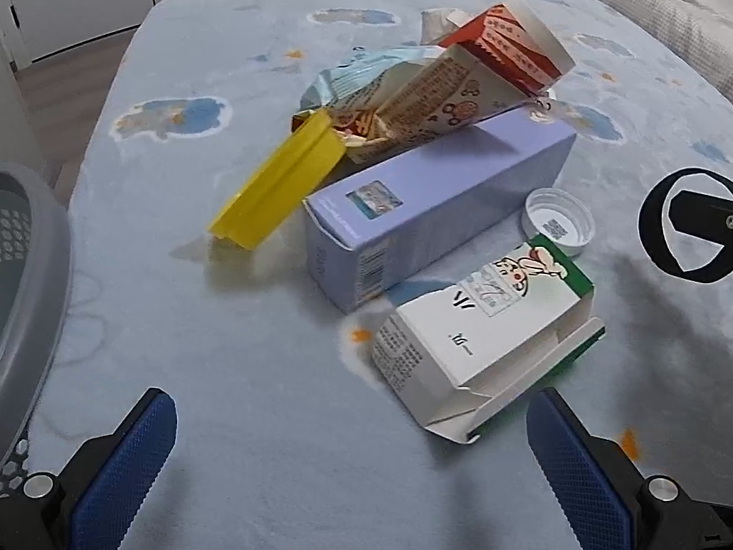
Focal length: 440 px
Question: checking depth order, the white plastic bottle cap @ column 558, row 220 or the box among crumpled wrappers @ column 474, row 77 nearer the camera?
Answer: The box among crumpled wrappers

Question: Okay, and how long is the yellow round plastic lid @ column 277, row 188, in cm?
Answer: Approx. 6.1 centimetres

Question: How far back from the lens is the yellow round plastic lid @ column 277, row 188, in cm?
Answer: Approx. 15.6 centimetres

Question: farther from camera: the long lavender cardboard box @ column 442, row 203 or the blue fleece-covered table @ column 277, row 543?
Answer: The long lavender cardboard box

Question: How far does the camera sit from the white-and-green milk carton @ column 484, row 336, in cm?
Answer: Approx. 14.7 centimetres

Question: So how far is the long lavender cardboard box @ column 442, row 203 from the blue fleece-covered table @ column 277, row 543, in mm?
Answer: Approx. 139 millimetres

